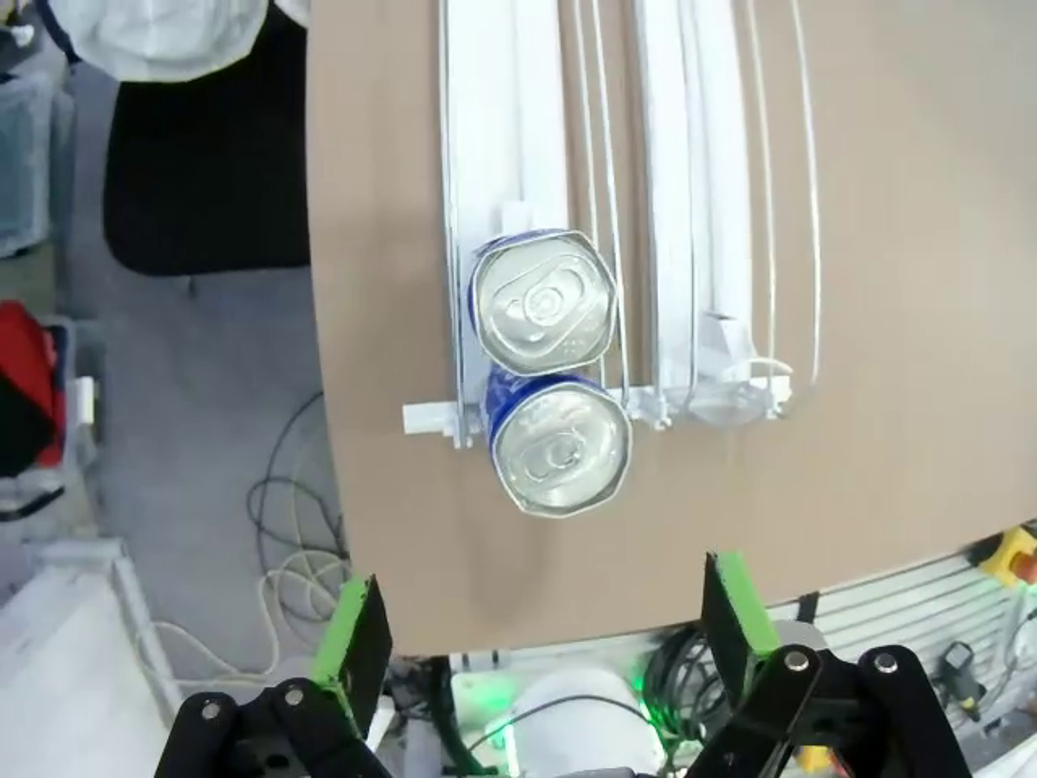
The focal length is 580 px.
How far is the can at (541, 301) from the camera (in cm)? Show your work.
True size ≈ 5.1 cm
Edges: (470, 315), (614, 288)
Size in the image = √((614 − 470)² + (315 − 288)²) = 147 px
Distance = focal length × true size ÷ size in the image = 580 × 5.1 ÷ 147 = 20.1 cm
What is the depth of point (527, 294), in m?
0.193
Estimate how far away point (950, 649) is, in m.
0.657
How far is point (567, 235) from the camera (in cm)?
19.2
